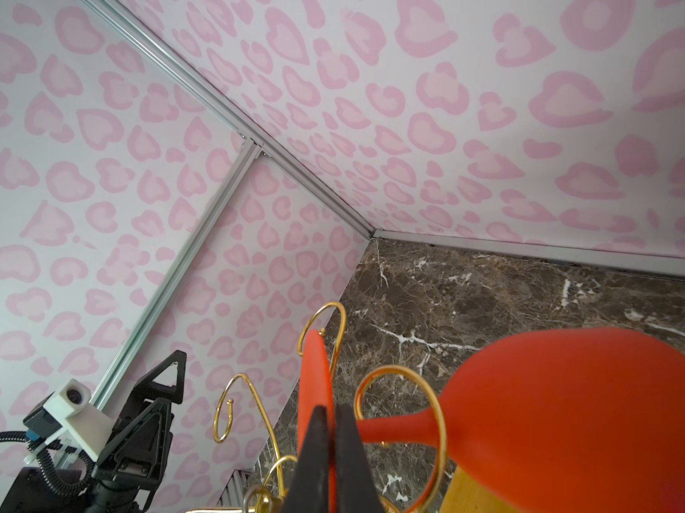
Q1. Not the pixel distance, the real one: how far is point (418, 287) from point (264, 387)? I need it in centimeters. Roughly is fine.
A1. 50 cm.

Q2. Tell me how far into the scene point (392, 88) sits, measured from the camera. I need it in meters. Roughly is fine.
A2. 0.37 m.

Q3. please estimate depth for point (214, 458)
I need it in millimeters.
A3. 747 mm.

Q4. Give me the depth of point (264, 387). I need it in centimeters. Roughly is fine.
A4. 79 cm.

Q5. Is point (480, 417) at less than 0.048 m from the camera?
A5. No.

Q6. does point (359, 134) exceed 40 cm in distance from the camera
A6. Yes.

